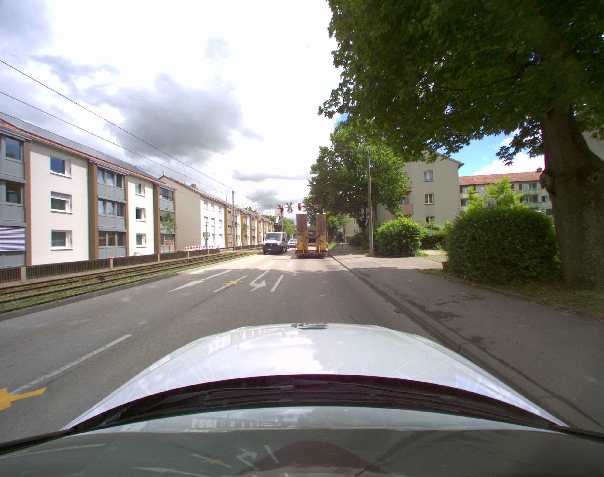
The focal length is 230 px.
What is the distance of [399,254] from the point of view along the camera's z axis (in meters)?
15.3

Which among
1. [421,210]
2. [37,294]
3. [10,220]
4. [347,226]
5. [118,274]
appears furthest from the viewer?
[347,226]

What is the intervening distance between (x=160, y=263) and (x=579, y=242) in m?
21.7

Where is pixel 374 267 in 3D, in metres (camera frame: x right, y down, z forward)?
(3.33, 1.43, 10.97)

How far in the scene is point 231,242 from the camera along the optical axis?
4540 centimetres

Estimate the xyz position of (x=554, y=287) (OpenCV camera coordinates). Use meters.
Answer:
(5.31, 1.07, 4.83)

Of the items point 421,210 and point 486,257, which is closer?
point 486,257

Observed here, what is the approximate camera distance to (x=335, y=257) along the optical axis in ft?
54.8

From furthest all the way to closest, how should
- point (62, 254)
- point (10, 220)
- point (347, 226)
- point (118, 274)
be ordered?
point (347, 226) > point (62, 254) > point (10, 220) > point (118, 274)

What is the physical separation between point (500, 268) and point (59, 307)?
35.0 feet

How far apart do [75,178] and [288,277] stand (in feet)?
64.1

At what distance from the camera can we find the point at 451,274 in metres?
7.27

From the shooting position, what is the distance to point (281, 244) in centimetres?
2251

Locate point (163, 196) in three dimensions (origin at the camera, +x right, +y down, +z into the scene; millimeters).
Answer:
(-16498, -4603, 26114)

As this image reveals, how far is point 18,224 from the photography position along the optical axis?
1338 centimetres

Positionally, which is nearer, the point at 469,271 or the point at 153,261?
the point at 469,271

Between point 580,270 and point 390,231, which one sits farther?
point 390,231

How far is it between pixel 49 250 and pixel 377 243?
23.3 metres

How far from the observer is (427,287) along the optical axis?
6.11 m

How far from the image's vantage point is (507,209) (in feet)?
21.2

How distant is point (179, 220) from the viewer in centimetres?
3505

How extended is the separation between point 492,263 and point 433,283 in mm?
1466

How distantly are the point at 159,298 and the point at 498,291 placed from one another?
8495mm
